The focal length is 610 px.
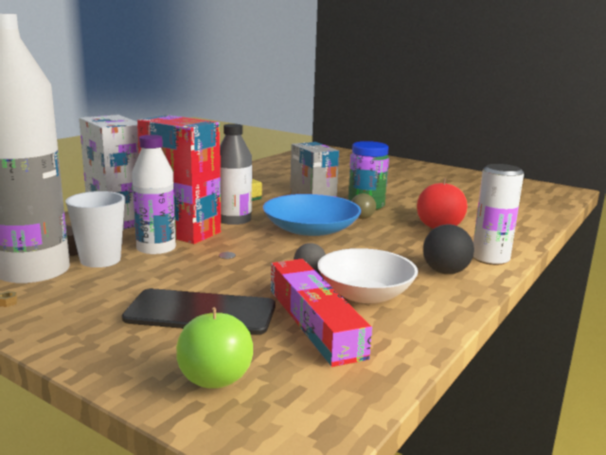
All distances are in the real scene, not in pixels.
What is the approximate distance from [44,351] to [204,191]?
1.145 feet

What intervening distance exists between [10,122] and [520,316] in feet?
3.771

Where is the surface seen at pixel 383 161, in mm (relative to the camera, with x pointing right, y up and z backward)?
(138, 112, -1041)

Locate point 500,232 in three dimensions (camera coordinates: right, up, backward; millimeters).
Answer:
(269, -7, -831)

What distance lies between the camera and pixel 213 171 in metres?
0.894

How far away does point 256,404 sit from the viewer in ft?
1.746

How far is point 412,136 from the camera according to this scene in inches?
57.00

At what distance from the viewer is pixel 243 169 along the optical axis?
37.51 inches

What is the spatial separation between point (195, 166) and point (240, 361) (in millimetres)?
394

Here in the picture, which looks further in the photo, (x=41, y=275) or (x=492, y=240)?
(x=492, y=240)

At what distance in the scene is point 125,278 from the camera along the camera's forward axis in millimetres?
770

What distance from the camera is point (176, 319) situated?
65.4 cm

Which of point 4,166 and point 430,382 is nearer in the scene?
point 430,382

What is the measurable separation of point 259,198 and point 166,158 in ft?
0.887

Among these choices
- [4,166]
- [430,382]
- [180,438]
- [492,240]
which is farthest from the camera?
[492,240]

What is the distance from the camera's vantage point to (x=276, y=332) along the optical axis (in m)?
0.653

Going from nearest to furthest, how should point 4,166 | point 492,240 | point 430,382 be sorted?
point 430,382, point 4,166, point 492,240

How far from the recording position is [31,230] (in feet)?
2.398

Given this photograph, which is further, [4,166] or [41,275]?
[41,275]

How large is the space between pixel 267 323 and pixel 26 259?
0.316 metres

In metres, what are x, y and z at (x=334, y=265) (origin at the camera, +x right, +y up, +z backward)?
(0.040, -0.049, -0.775)

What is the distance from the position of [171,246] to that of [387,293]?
0.333 metres

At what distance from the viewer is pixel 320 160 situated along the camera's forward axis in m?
1.063
